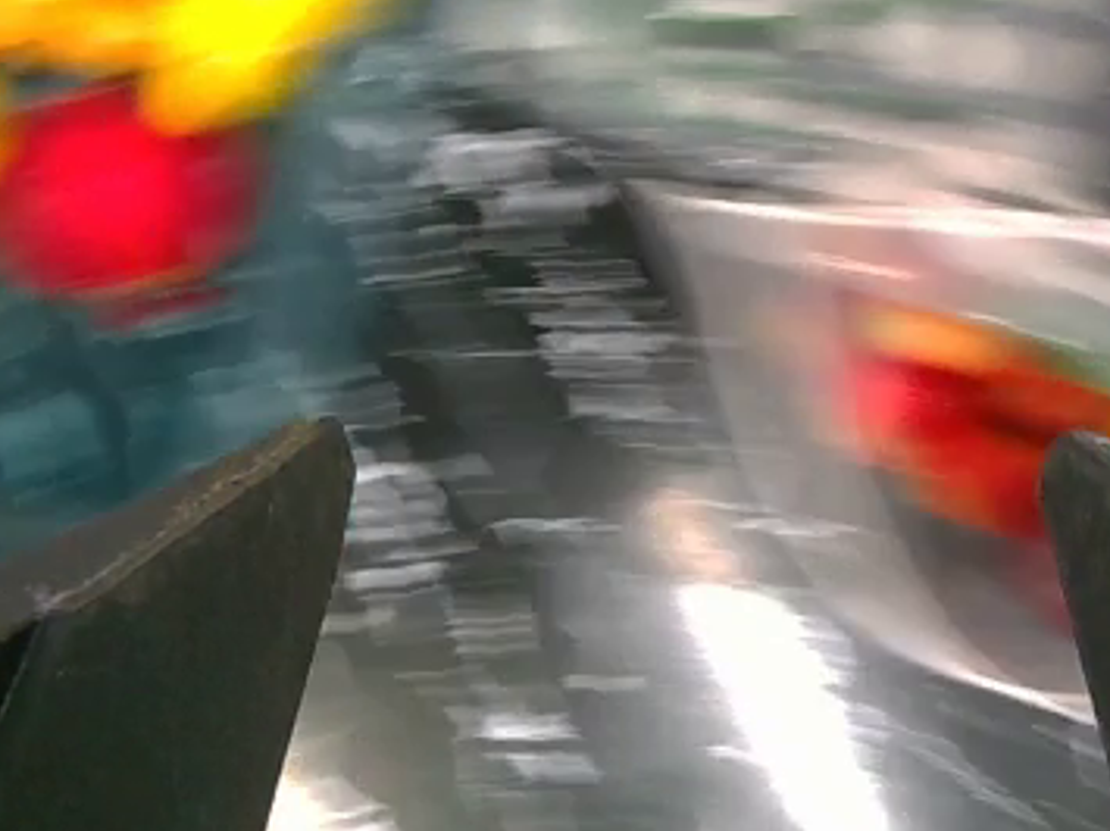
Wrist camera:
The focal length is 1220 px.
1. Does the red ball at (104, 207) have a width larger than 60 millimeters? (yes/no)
Yes
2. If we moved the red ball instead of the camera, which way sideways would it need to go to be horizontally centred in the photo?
right
